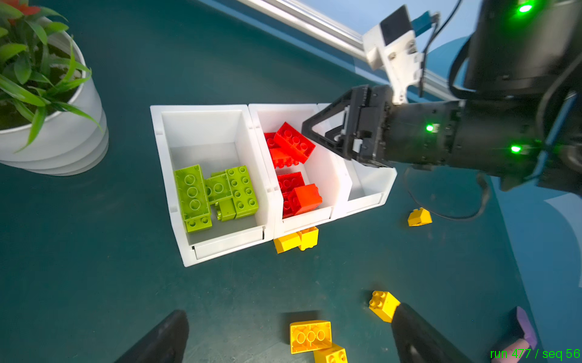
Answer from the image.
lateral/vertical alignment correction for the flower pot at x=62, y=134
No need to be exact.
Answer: Left: 20 cm / up: 5 cm.
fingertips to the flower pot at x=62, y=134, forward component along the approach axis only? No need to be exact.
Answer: 13 cm.
